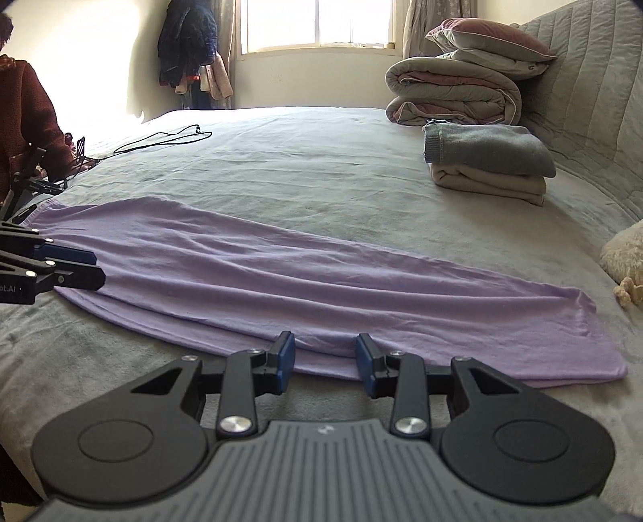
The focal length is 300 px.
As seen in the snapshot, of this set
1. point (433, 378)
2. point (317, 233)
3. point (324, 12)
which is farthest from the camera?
point (324, 12)

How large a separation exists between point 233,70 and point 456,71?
88.95 inches

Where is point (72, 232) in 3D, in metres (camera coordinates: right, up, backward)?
(-0.329, 0.045, -0.288)

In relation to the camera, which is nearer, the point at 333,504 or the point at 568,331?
the point at 333,504

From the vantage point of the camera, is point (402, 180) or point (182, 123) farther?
point (182, 123)

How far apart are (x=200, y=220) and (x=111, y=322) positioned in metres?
0.146

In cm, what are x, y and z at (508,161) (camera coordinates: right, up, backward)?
(25.7, 14.7, -34.0)

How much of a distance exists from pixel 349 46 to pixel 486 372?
2.714m

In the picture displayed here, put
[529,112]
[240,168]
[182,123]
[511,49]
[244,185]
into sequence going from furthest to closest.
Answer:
[182,123] → [529,112] → [511,49] → [240,168] → [244,185]

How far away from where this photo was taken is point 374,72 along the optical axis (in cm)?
208.8

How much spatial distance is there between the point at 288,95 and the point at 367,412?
2.722 meters

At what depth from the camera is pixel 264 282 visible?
211 millimetres

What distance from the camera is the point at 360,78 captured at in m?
2.142

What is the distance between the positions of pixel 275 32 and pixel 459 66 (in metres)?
2.173

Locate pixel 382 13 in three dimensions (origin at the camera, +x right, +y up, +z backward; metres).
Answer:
(0.513, 2.189, -1.850)

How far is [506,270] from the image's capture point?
0.751 feet

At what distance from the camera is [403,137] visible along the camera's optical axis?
71.3 cm

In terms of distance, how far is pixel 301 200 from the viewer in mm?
356

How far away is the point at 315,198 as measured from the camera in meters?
0.360

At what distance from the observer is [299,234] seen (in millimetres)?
258

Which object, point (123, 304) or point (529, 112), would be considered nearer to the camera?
point (123, 304)

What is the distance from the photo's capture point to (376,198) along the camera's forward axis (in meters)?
0.362

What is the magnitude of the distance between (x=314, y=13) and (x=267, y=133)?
2217mm
